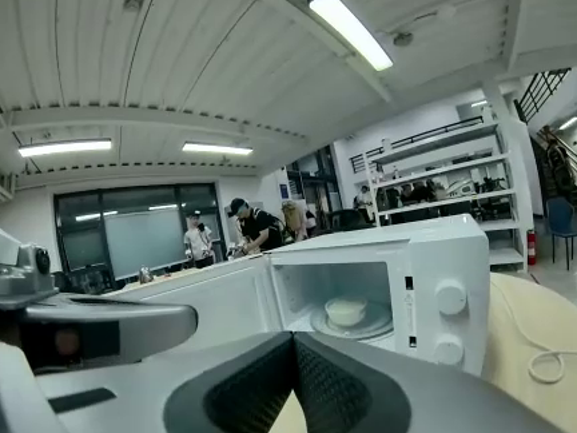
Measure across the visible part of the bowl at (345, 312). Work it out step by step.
True size ≈ 8.9 cm
Edge pixels: (326, 312), (365, 312)
Size in the image = 365 - 326 = 39 px
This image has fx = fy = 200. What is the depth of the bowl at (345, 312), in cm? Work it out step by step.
Depth = focal length · true size / size in the image = 200 · 8.9 / 39 = 45.6 cm
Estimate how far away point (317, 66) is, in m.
2.006
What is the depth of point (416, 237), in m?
0.264
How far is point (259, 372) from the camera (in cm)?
7.5
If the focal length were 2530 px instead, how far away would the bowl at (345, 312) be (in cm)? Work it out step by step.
Depth = focal length · true size / size in the image = 2530 · 8.9 / 39 = 577.4 cm
